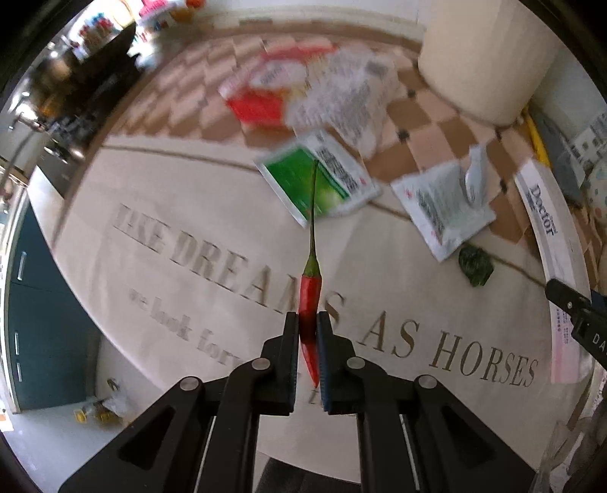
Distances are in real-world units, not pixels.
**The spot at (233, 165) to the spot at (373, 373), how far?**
20.7 centimeters

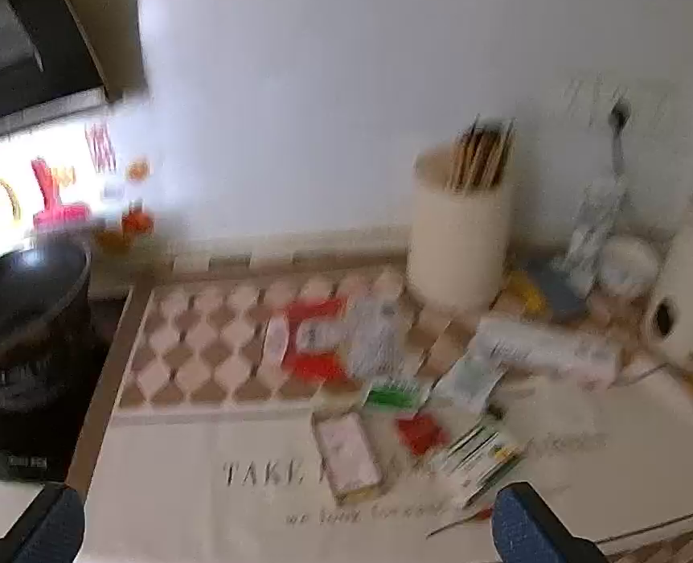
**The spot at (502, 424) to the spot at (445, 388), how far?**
9.1 centimeters

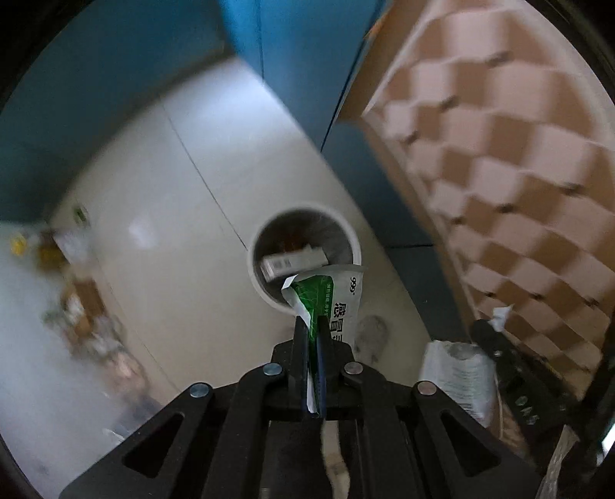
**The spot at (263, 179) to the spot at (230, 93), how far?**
41.7 centimeters

